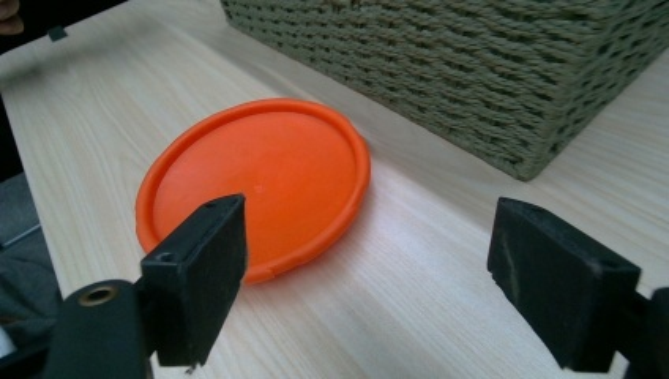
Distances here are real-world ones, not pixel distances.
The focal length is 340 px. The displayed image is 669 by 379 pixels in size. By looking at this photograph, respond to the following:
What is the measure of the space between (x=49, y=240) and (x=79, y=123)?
0.460 ft

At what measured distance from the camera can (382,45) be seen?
0.23 metres

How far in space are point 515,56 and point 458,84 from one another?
40 mm

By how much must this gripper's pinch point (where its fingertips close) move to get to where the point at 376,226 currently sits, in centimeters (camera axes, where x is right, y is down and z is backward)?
(1.7, 1.3, -9.2)

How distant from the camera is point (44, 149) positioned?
1.016 ft

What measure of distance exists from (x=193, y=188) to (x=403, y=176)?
140mm

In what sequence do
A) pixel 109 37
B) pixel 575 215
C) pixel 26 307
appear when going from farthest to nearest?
pixel 109 37, pixel 26 307, pixel 575 215

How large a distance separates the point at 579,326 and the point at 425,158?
0.561ft

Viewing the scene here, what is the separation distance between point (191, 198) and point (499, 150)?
0.20m

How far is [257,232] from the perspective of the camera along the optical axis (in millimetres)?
208

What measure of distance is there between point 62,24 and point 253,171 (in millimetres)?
522

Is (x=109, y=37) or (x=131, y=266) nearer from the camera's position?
(x=131, y=266)

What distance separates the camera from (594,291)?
64 mm

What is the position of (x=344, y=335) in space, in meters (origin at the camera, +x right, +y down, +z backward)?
(0.006, 0.071, -0.168)

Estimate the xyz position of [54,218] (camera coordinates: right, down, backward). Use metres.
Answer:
(-0.207, 0.021, -0.252)

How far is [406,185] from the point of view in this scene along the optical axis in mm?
219

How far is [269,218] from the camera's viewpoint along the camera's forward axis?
214 millimetres

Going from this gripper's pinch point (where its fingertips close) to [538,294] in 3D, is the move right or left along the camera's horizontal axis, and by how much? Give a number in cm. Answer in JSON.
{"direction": "right", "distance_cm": 3.8}

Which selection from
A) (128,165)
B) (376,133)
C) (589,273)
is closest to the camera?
(589,273)

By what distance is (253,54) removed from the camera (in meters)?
0.36

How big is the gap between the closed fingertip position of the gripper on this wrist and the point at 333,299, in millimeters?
84

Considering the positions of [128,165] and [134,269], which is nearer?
[134,269]

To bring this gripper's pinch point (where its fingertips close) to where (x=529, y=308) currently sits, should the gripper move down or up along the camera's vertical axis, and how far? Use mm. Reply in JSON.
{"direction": "down", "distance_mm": 20}

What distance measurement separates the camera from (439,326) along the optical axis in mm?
164

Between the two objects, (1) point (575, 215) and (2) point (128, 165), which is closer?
(1) point (575, 215)

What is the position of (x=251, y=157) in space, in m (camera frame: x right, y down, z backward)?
(-0.058, -0.024, -0.245)

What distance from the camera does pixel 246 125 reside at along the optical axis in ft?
0.85
